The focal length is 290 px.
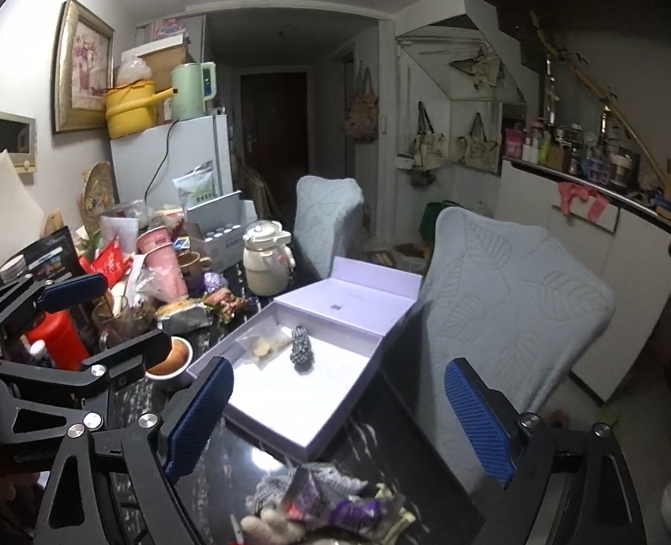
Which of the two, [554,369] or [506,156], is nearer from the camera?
[554,369]

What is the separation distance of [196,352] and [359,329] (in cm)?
31.1

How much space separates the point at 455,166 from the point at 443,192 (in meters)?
0.252

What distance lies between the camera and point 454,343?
0.572 meters

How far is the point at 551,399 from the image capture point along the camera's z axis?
105.4 centimetres

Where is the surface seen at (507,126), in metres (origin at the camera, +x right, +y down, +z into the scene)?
(1.543, -1.329, 2.016)

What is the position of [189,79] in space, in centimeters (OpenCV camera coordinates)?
(-57.6, -76.0, 83.7)

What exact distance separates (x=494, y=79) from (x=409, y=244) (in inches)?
69.59

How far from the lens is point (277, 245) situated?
61.0 cm

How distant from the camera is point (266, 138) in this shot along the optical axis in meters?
3.554

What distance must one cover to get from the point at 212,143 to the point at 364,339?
0.980 m

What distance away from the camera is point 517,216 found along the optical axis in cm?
140.6

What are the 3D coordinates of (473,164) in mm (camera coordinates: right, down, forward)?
(1179, -932, 2151)

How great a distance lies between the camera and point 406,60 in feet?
5.376

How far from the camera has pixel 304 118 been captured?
3.587 meters

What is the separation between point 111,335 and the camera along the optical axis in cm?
42.2

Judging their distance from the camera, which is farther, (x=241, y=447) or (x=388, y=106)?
(x=388, y=106)

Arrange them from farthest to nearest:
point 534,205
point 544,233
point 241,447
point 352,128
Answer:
point 352,128 → point 534,205 → point 544,233 → point 241,447

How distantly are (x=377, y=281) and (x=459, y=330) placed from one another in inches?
8.64

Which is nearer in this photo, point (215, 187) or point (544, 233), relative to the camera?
point (544, 233)

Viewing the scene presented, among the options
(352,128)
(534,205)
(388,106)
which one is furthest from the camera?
(352,128)

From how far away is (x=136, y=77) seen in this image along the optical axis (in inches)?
27.20

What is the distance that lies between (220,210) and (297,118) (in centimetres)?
338.8
